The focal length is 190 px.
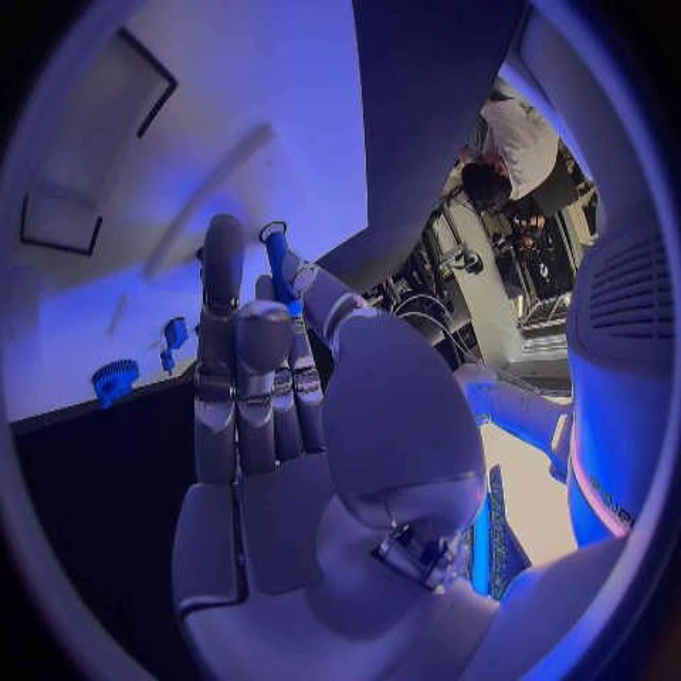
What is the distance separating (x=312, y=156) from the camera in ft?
0.31

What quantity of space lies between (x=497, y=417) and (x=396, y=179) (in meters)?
0.47

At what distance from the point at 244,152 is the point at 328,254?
0.548 ft

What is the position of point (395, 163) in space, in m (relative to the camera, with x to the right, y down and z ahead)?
(0.052, -0.124, 0.135)

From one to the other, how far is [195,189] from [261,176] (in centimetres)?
3.8

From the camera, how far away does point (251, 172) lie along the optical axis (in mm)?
82

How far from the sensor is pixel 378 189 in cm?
16.0

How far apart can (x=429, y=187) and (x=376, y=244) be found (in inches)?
4.48

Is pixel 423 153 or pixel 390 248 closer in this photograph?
pixel 423 153

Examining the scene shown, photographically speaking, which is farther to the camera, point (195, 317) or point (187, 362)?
point (187, 362)

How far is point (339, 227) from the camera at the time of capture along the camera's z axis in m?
0.19

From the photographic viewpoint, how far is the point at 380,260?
384 mm

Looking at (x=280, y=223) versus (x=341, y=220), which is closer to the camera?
(x=280, y=223)

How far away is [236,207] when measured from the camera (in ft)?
0.31

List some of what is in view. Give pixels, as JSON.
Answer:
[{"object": "slim blue peg", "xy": [280, 264]}]

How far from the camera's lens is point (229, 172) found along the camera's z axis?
7.3 cm

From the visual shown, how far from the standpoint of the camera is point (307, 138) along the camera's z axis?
8.2 cm

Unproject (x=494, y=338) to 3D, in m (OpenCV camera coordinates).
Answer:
(2.374, -0.008, 2.271)
